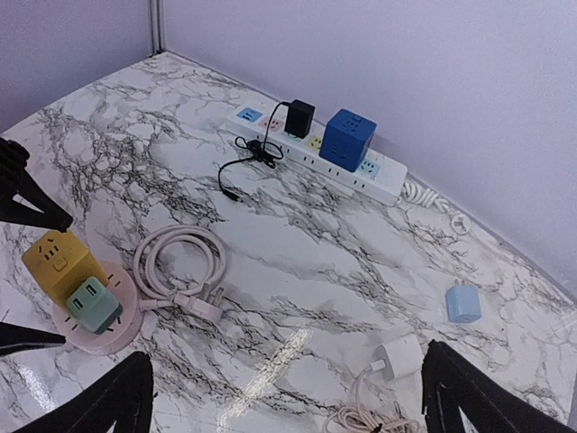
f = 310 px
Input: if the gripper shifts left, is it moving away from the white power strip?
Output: Yep.
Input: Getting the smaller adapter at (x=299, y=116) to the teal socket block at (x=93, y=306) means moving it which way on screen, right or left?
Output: Left.
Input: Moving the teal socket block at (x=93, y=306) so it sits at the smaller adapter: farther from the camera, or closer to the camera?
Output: Farther.
